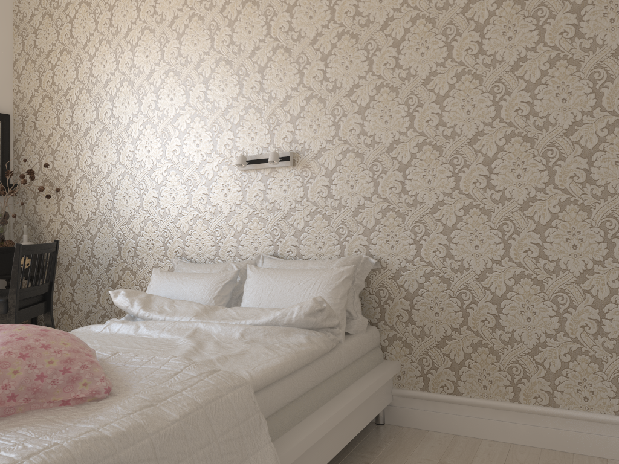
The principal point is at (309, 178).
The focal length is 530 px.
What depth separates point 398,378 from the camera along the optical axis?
2385 mm

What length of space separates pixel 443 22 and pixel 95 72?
2.22 m

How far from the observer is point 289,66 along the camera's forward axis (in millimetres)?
2727

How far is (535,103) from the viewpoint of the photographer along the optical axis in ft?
7.11

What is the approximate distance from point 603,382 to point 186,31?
2647 millimetres

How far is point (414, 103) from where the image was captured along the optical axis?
2.41 metres

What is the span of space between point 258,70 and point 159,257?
1212 mm

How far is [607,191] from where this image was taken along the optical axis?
6.67 ft

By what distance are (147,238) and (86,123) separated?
2.95ft

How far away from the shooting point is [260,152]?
9.14 feet

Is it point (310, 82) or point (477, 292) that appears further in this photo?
point (310, 82)

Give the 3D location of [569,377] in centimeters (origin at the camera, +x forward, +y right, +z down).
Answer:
(206, 101, 77)

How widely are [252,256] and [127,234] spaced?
2.99ft

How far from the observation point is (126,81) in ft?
10.7

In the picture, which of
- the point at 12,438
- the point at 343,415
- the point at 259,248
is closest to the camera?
the point at 12,438

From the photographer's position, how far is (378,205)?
2.47 metres

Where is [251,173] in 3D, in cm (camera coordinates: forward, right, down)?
(281, -30, -2)

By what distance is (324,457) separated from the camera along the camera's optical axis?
5.84 feet

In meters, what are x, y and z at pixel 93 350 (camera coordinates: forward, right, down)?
(1.60, -0.65, 0.51)

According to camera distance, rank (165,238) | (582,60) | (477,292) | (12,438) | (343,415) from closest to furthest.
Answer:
(12,438) < (343,415) < (582,60) < (477,292) < (165,238)

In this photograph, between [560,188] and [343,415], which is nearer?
[343,415]

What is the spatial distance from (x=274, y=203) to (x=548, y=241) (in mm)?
1289

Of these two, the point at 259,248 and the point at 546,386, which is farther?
the point at 259,248
